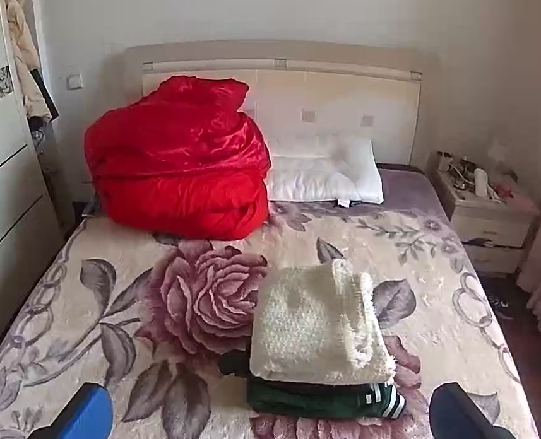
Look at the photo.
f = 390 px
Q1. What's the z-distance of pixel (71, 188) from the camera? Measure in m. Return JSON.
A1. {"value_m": 2.385}

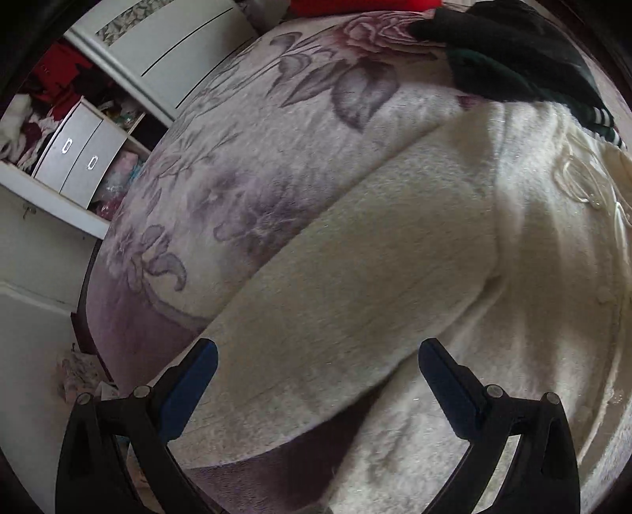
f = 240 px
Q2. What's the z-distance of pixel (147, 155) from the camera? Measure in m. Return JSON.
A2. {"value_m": 0.989}

